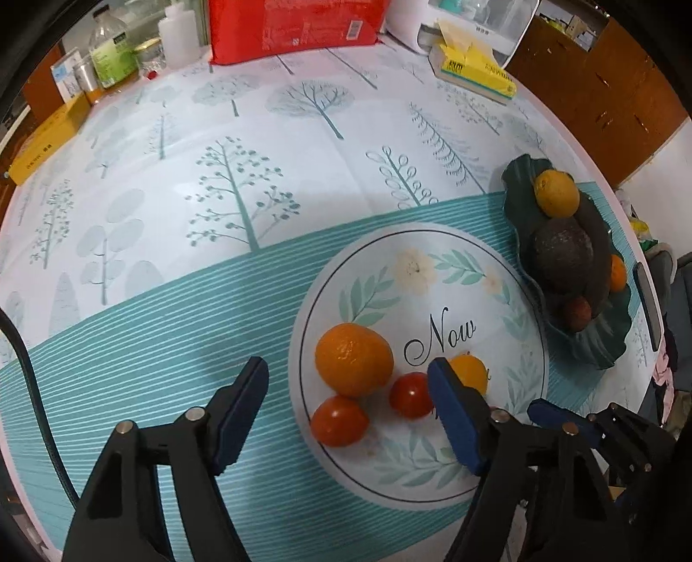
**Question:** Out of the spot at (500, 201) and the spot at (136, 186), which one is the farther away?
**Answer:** The spot at (500, 201).

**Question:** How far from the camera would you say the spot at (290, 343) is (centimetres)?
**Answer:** 15.0 cm.

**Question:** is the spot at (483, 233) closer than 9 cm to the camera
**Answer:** No.

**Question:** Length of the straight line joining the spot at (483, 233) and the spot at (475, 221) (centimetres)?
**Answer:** 1.2 cm.

